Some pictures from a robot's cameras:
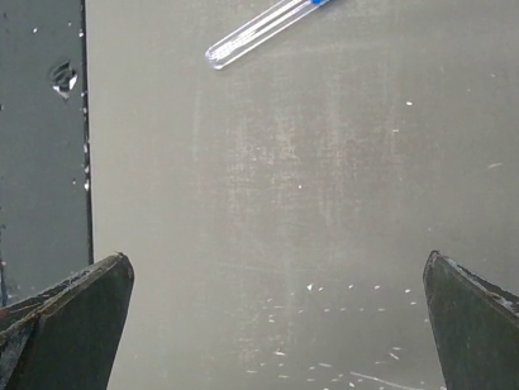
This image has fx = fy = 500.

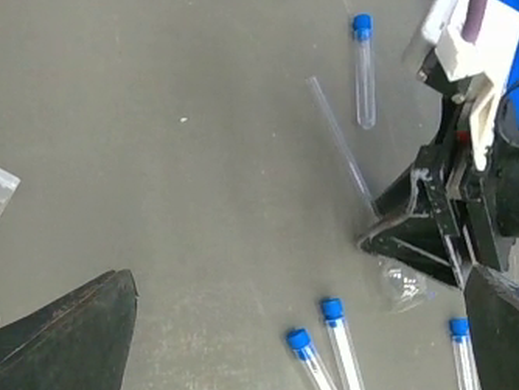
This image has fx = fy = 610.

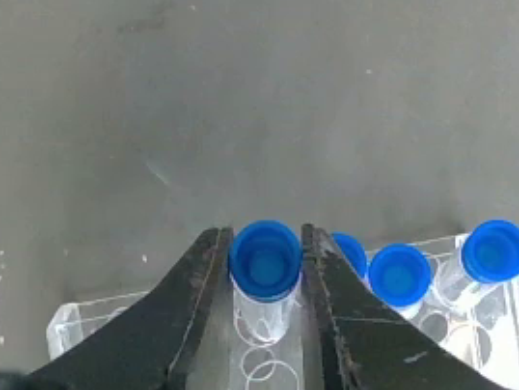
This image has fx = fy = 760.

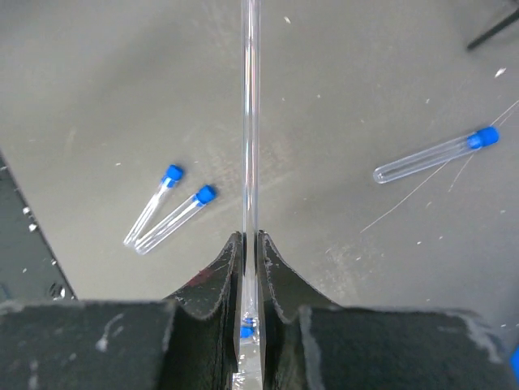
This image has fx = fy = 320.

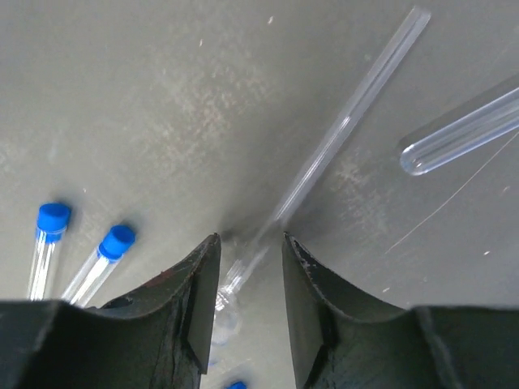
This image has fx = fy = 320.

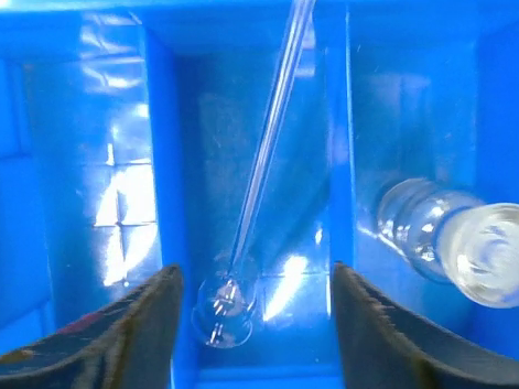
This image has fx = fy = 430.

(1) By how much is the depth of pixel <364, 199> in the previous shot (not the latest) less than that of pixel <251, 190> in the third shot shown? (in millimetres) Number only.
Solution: 97
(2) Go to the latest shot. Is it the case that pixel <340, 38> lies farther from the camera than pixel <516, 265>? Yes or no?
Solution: Yes
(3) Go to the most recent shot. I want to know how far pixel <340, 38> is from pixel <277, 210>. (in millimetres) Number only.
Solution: 96
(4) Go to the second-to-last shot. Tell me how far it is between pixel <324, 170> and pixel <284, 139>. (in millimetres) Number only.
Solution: 22
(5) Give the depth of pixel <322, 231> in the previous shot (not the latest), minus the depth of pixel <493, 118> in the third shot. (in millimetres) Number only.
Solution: -100
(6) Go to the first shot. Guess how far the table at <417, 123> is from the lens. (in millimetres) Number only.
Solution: 256
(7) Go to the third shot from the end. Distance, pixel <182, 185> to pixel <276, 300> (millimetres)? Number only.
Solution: 211
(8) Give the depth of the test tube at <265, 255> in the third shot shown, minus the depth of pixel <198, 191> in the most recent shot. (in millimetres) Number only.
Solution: -106
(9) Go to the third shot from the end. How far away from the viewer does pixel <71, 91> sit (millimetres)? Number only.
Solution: 277
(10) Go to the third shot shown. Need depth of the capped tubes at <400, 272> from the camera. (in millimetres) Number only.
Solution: 156
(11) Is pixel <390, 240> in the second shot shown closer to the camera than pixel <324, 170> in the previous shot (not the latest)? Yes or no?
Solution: No
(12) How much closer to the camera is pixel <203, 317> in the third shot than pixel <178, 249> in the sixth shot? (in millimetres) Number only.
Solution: 119
